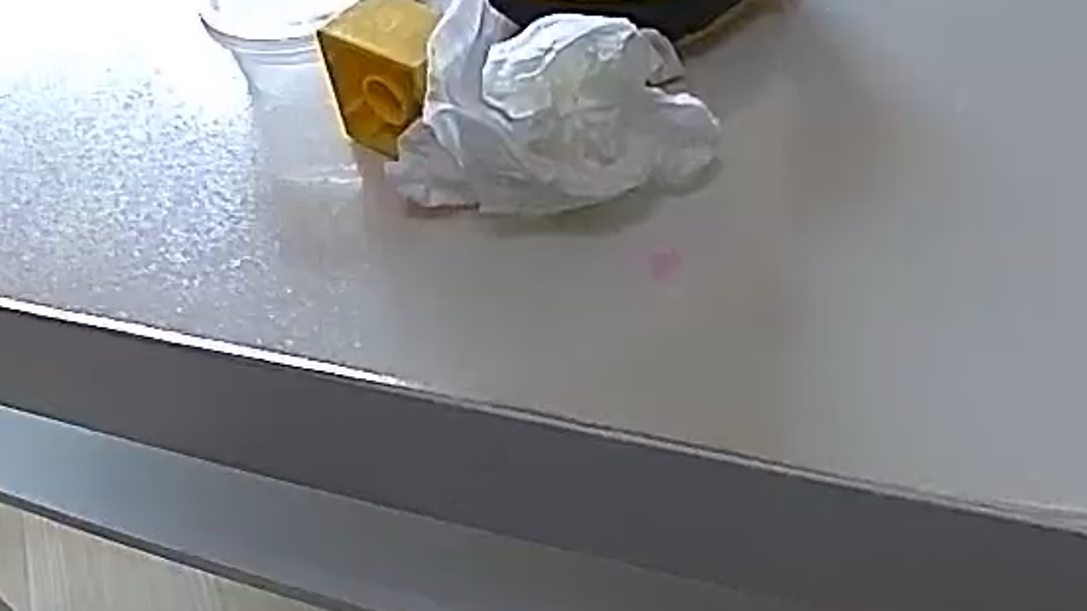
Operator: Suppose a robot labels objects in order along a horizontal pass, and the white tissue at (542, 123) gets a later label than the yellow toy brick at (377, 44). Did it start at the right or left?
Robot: left
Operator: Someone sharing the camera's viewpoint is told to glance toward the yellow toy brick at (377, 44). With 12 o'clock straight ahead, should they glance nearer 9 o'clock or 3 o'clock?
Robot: 9 o'clock
